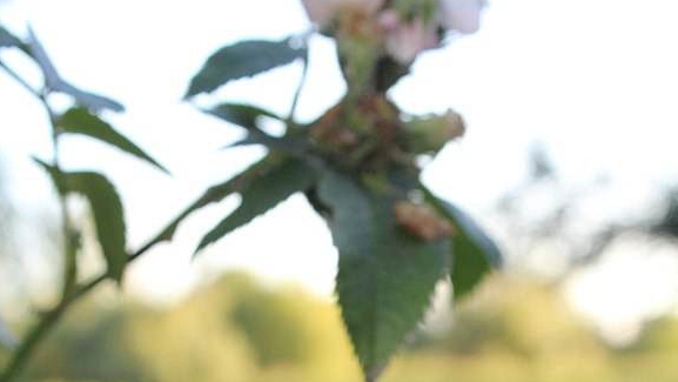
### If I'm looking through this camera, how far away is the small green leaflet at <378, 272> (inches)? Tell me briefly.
The small green leaflet at <378, 272> appears at a camera distance of 13.3 in.

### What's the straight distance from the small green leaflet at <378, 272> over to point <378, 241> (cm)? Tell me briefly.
The estimated distance from point <378, 241> to the small green leaflet at <378, 272> is 0.7 cm.

